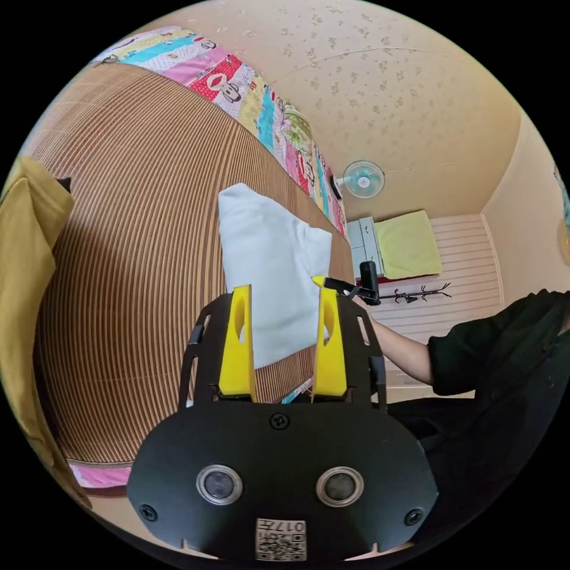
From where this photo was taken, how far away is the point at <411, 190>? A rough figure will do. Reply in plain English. It's roughly 1.6 m from the lens.
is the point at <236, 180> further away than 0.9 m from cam no
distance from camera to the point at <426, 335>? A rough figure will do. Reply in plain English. I'd say 2.0 m.
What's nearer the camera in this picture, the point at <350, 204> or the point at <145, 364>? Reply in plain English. the point at <145, 364>
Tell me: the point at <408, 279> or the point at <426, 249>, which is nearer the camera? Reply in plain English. The point at <426, 249>, by the look of it.
